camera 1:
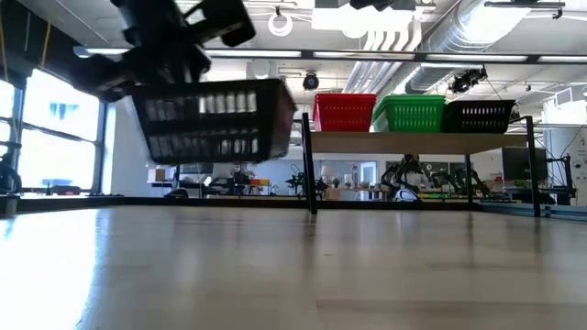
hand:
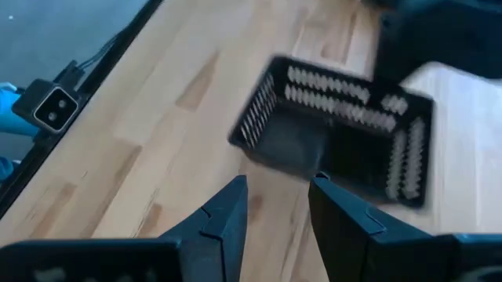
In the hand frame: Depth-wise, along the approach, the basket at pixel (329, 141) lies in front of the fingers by twenty-two centimetres.
